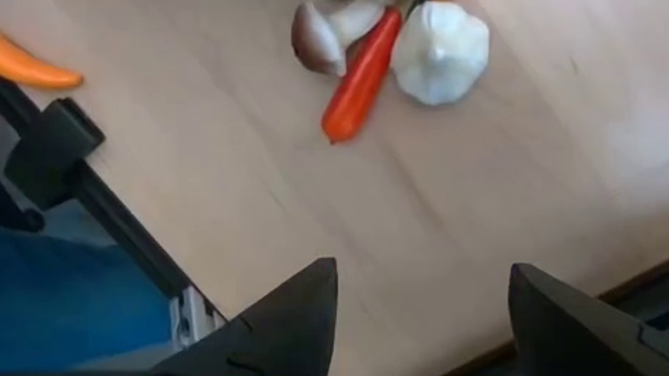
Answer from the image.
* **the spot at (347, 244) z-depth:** 21.2 centimetres
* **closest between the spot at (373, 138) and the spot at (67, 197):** The spot at (373, 138)
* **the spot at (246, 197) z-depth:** 21.9 centimetres
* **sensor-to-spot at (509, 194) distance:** 18.4 centimetres
